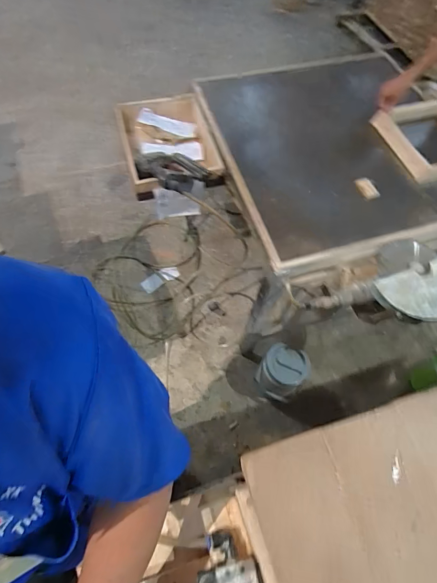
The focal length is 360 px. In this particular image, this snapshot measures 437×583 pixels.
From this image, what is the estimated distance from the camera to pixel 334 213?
1057 millimetres

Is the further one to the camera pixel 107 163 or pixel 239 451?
pixel 107 163

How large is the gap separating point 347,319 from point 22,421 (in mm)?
1631

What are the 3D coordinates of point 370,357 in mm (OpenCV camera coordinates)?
(643, 274, 1549)

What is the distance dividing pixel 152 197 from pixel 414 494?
101.6cm

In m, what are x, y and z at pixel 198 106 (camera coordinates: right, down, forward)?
(-0.074, -0.680, 1.289)

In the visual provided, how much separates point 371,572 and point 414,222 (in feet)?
2.860

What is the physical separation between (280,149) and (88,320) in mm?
1186

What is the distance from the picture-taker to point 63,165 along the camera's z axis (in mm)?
2242

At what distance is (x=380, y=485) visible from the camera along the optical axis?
1.570 feet

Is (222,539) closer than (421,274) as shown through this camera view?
Yes

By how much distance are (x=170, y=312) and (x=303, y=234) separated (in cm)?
80.4

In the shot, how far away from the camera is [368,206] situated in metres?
1.069

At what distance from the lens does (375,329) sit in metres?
1.629

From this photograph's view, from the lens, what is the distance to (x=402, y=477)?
0.486 m

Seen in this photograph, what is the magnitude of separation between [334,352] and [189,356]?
614 mm

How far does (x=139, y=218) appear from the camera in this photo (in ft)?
6.244

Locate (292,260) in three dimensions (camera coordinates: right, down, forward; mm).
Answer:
(195, -84, 953)

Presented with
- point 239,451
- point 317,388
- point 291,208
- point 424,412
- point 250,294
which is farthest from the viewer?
point 250,294

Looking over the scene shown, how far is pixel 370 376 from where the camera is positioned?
1.533 meters

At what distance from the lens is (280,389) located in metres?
1.345

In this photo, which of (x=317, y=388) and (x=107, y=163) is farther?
(x=107, y=163)

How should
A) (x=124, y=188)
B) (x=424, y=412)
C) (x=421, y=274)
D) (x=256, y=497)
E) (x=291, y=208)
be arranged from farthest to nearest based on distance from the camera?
(x=124, y=188)
(x=291, y=208)
(x=421, y=274)
(x=424, y=412)
(x=256, y=497)
